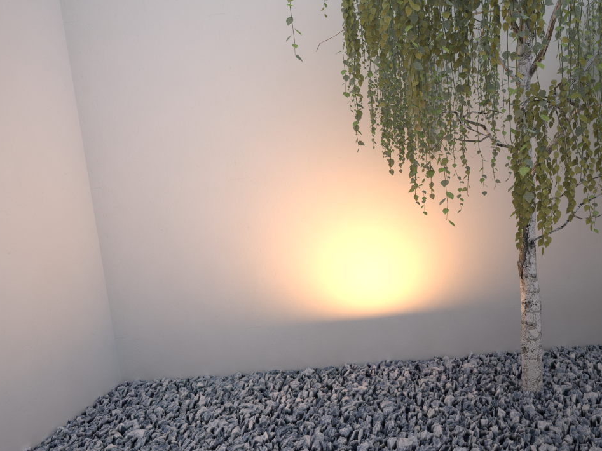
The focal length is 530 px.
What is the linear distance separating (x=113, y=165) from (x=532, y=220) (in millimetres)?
2333

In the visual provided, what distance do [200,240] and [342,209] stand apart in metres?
0.83

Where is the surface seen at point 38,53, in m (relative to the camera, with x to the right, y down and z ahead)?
(-1.25, -0.83, 3.14)

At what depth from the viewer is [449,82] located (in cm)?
222

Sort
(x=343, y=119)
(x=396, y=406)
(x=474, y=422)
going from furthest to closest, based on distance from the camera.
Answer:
(x=343, y=119) → (x=396, y=406) → (x=474, y=422)

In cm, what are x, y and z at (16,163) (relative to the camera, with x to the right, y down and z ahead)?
(-126, -27, 292)

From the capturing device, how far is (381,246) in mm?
3118

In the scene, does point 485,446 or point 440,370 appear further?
point 440,370

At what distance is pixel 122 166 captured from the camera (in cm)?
338

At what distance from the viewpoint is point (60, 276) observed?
3.12m

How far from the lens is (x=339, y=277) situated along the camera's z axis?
319cm

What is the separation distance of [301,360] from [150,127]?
1575mm

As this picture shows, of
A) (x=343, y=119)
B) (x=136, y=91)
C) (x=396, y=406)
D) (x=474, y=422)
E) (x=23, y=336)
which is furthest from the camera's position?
(x=136, y=91)

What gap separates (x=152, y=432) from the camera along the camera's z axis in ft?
8.99

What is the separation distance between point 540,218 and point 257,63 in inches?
80.6

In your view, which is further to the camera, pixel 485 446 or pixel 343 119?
pixel 343 119

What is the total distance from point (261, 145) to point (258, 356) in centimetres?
125

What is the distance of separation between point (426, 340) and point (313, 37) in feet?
6.07

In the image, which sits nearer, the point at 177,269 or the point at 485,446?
the point at 485,446

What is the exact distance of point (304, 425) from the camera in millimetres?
2545

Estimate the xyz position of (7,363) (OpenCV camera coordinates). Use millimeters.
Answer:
(-1229, 617, 2736)

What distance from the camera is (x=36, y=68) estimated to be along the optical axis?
312 cm

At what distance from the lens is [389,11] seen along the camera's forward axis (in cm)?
169
